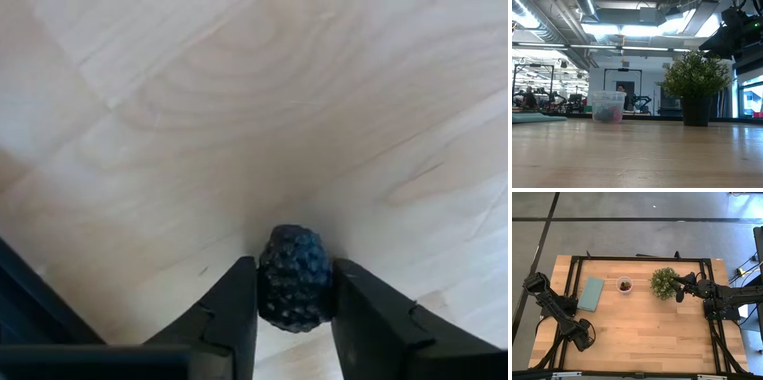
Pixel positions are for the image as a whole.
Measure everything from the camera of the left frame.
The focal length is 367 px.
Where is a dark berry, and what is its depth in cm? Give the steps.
Location: (293, 279)
Endpoints: (296, 225), (296, 333)
Size in the image = 333 - 225 = 108 px
True size ≈ 2.7 cm
Distance from the camera = focal length × true size / size in the image = 367 × 2.7 / 108 = 9.2 cm
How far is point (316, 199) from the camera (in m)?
0.093
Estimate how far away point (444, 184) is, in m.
0.090
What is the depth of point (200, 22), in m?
0.077
